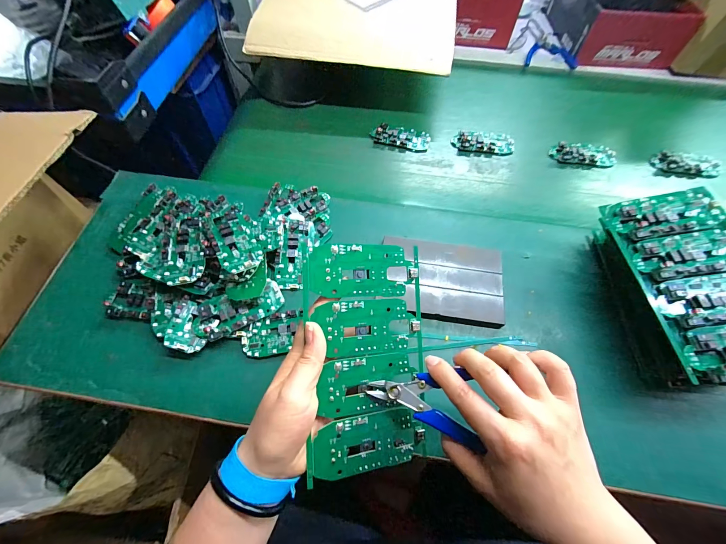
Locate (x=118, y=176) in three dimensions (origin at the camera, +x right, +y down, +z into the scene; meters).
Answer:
(-0.352, -0.139, 0.451)

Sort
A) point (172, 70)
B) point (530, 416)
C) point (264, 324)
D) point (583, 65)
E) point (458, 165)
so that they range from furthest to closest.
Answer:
1. point (583, 65)
2. point (172, 70)
3. point (458, 165)
4. point (264, 324)
5. point (530, 416)

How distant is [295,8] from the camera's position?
0.518 metres

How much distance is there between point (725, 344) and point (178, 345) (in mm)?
508

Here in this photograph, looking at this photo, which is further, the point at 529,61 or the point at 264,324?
the point at 529,61

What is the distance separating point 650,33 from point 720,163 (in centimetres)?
26.2

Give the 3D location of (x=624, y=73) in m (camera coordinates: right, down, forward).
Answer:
(0.496, -0.377, 0.592)

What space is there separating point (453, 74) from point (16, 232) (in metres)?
0.767

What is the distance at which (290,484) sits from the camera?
23.2cm

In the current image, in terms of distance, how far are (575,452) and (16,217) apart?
72.7cm

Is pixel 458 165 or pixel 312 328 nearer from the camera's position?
pixel 312 328

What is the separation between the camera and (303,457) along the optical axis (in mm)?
239

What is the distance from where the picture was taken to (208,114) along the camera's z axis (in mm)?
714

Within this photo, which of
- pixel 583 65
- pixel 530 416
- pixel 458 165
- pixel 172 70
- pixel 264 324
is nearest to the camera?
pixel 530 416

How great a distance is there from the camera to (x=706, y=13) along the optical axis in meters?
0.509

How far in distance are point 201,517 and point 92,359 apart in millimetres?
230

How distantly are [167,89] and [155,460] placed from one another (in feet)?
1.961

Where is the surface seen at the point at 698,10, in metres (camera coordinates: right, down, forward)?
(0.559, -0.437, 0.520)

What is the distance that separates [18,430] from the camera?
1.600 feet

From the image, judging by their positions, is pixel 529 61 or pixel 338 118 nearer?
pixel 338 118

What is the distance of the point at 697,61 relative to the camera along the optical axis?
54.2cm

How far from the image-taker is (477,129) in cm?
51.5

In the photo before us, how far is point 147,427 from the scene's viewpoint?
0.446 metres
